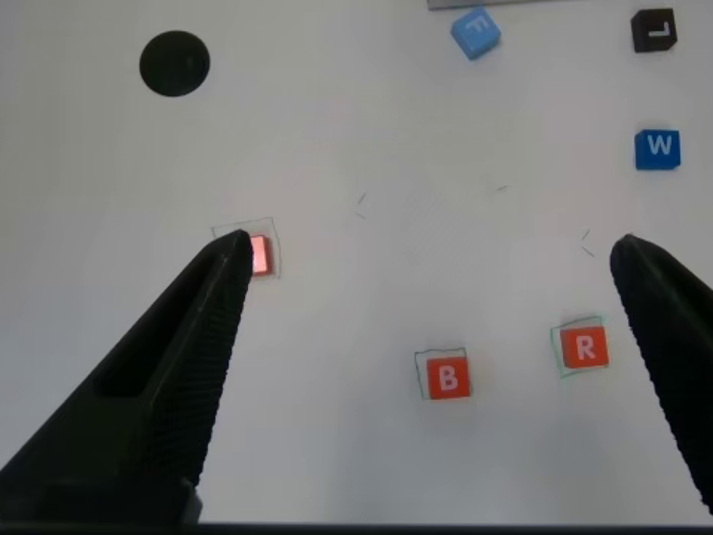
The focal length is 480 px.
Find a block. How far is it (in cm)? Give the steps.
Position in the image: (652, 23)
Edges: (632, 32), (674, 28)
Size in the image = sqrt((674 - 632)^2 + (32 - 28)^2) = 42 px
Physical size ≈ 3.3 cm
Depth = focal length * physical size / size in the image = 480 * 3.3 / 42 = 37.7 cm
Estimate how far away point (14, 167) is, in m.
0.388
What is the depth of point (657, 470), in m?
0.369
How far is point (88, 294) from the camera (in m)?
0.377
